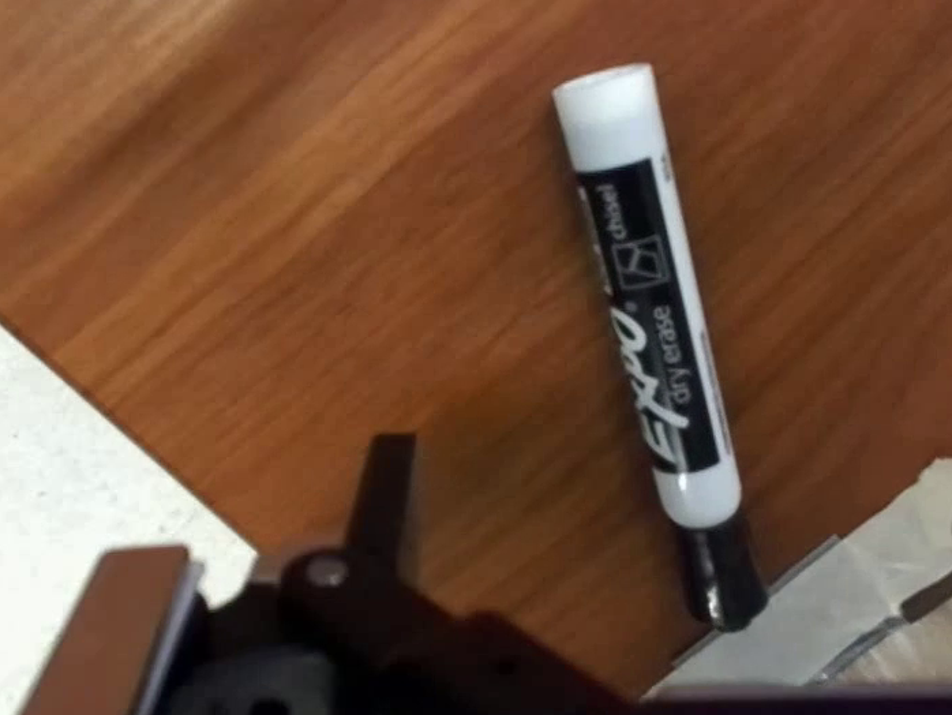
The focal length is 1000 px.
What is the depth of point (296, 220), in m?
0.20
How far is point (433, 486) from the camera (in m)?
0.22
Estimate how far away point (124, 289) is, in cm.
19.9
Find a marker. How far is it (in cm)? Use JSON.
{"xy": [651, 294], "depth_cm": 18.7}
